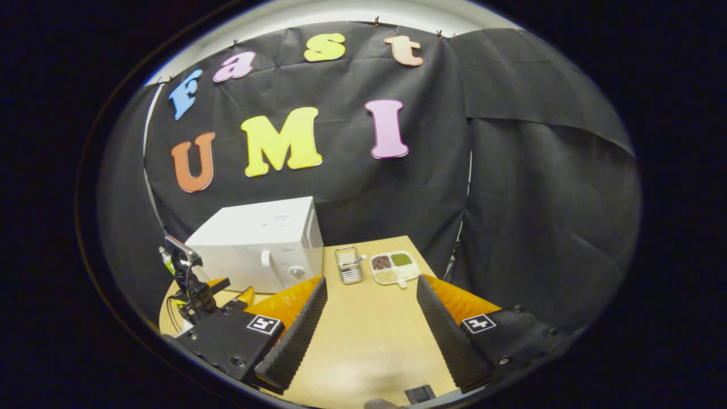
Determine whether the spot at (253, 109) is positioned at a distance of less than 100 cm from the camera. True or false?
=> True.
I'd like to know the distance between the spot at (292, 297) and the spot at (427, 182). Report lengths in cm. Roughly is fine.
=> Close to 86 cm.
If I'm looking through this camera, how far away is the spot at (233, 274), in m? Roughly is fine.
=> I'd estimate 0.42 m.
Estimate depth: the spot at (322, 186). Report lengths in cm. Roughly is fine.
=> About 79 cm from the camera.
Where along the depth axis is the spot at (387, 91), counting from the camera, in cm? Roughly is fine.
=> Somewhere near 66 cm.
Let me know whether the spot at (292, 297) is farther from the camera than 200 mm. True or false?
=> False.
